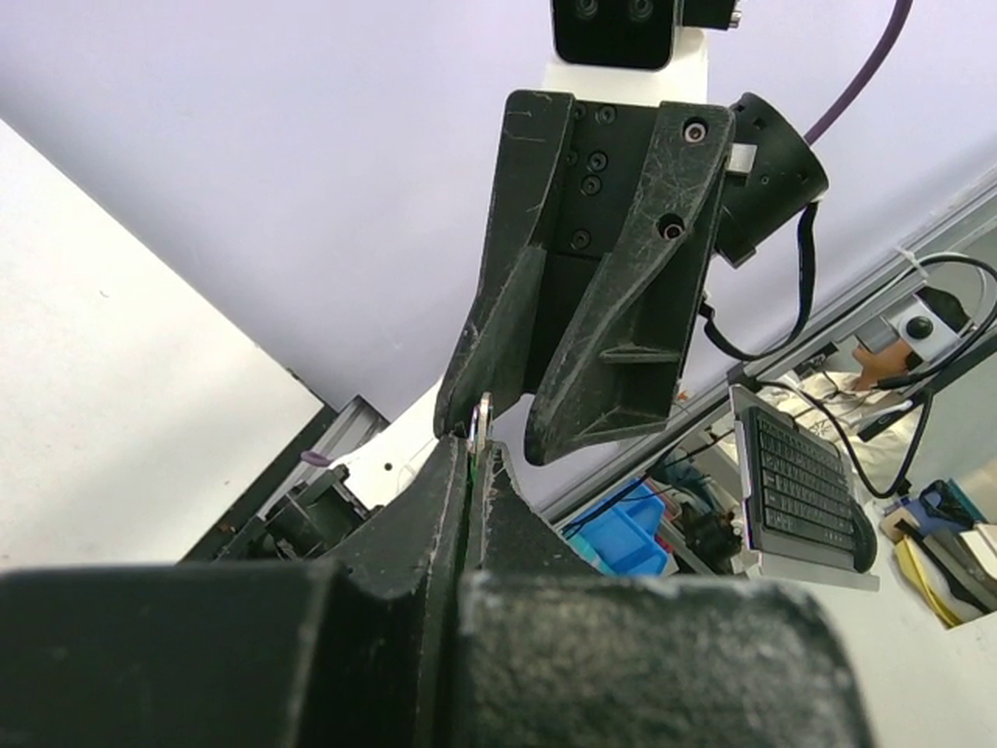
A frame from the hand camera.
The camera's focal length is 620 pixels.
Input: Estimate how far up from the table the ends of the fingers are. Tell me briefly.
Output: The tool tip's height over the table is 17.0 inches.
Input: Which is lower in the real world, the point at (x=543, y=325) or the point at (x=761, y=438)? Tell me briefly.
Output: The one that's lower is the point at (x=761, y=438).
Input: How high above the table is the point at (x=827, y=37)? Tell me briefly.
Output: Relative to the table, the height of the point at (x=827, y=37) is 25.6 inches.
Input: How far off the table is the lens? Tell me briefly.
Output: The lens's height over the table is 20.2 inches.
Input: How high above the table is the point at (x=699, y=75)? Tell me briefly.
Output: Relative to the table, the height of the point at (x=699, y=75) is 20.7 inches.
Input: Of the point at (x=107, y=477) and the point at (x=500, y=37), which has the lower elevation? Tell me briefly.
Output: The one that's lower is the point at (x=107, y=477).
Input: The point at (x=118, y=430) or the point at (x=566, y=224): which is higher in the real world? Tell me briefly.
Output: The one that's higher is the point at (x=566, y=224).
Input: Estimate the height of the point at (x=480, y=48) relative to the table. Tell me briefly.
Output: Measured up from the table, the point at (x=480, y=48) is at 16.8 inches.
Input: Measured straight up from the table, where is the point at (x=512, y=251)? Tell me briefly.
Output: Relative to the table, the height of the point at (x=512, y=251) is 18.0 inches.
